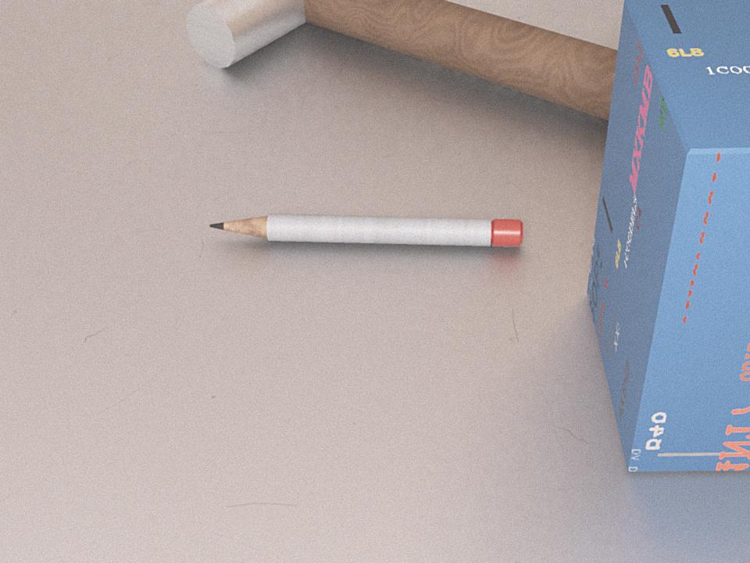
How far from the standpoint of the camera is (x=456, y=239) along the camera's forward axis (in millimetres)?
330

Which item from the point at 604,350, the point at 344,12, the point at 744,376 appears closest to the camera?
the point at 744,376

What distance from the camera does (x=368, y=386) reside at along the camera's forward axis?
0.29 metres

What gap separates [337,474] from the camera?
0.868ft

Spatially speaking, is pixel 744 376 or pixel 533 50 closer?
pixel 744 376

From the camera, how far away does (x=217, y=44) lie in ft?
1.39

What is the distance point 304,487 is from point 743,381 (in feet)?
0.35

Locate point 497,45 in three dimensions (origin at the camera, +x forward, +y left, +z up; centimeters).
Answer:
(39.5, -4.6, 8.8)

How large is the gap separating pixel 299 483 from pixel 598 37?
0.859 feet

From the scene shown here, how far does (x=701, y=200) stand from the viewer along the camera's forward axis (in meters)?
0.21

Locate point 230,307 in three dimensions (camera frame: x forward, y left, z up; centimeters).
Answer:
(31.5, 4.3, -0.8)

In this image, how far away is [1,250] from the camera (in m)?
0.34

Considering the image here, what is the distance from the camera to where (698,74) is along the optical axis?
22.5cm

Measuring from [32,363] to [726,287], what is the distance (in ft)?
0.62

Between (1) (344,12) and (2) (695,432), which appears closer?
(2) (695,432)

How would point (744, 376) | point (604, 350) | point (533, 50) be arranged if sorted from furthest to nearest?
point (533, 50) → point (604, 350) → point (744, 376)

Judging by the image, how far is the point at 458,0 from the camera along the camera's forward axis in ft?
1.56

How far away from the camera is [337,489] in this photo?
26.1cm

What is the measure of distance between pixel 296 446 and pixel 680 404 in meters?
0.10

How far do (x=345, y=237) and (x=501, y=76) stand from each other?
0.354 ft

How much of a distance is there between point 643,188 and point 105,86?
25.6 cm

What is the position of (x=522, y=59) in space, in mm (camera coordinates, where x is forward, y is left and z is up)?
(390, -54, 82)

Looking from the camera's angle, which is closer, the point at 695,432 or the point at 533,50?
the point at 695,432
